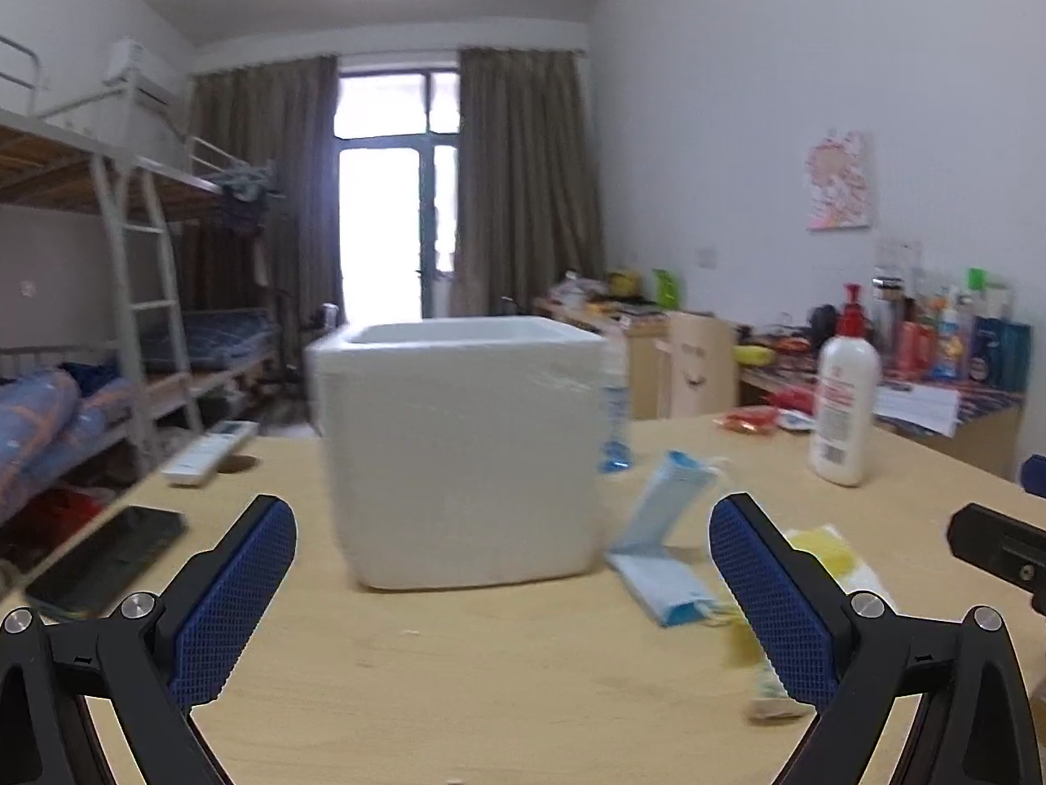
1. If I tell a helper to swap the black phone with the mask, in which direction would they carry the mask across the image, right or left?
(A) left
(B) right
A
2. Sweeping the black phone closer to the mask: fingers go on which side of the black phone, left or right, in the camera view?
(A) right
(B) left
B
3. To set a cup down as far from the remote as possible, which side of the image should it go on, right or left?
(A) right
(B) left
A
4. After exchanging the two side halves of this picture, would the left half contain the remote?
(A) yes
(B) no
B
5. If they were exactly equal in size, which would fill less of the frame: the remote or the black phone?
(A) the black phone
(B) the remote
B
